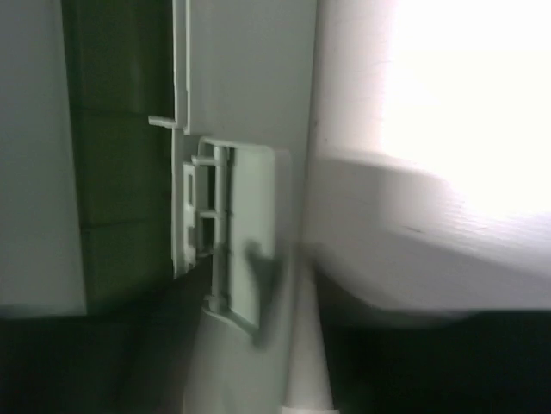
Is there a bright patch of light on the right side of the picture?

Yes, the right side has a very bright patch of light.

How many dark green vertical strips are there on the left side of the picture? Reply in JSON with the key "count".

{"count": 1}

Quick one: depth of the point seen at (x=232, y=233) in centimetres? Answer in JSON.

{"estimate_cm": 15.7}

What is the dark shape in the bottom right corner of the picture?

Probably part of the gripper

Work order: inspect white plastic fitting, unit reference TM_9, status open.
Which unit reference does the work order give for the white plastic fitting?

The work order gives the unit reference TM_9.

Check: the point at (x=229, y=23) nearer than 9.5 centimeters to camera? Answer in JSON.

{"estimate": false}

